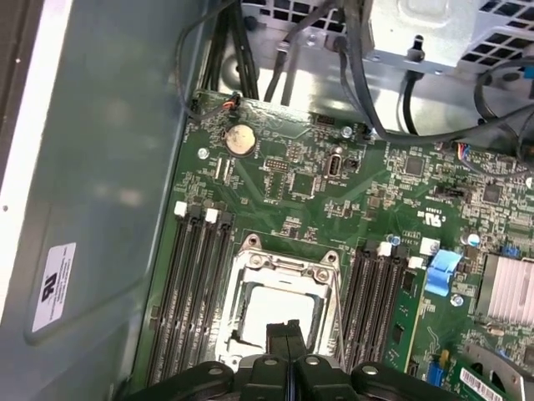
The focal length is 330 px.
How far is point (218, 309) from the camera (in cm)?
22.7
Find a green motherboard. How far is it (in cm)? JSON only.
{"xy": [306, 183], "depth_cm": 23.0}
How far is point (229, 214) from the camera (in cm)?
21.1
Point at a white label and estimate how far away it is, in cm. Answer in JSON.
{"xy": [52, 294], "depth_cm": 11.8}
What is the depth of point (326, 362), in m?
0.109
